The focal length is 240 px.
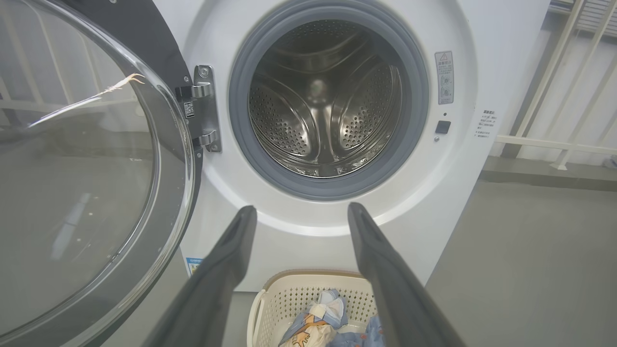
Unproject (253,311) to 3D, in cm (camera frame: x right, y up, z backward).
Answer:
(-9.6, -21.7, -41.0)

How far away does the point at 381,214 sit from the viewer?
499 millimetres

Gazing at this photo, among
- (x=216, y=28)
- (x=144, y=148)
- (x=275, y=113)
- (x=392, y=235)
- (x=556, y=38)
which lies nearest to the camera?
(x=144, y=148)

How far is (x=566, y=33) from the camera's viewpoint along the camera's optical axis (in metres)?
1.130

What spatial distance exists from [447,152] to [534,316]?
1.910 feet

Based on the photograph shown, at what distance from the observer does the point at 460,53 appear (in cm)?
35.5

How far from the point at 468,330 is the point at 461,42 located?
63.8 cm

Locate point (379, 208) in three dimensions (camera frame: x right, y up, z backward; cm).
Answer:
(14.8, -4.7, -49.5)

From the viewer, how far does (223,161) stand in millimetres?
437

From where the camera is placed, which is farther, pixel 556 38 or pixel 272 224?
pixel 556 38

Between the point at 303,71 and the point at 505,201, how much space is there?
4.233ft

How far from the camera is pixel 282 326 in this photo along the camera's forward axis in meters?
0.532

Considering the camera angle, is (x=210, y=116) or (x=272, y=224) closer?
(x=210, y=116)

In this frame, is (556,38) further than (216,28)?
Yes

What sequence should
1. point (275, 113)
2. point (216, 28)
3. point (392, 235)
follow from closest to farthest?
1. point (216, 28)
2. point (275, 113)
3. point (392, 235)

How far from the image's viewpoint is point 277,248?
51.9 centimetres

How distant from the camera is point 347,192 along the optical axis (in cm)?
47.5

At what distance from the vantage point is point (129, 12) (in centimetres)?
23.0

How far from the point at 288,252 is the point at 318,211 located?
0.385 feet

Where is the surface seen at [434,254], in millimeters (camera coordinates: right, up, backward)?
(290, -157, -543)

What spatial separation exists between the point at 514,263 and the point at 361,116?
0.806m

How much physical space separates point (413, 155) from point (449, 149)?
0.214 ft

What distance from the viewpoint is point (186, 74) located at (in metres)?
0.318
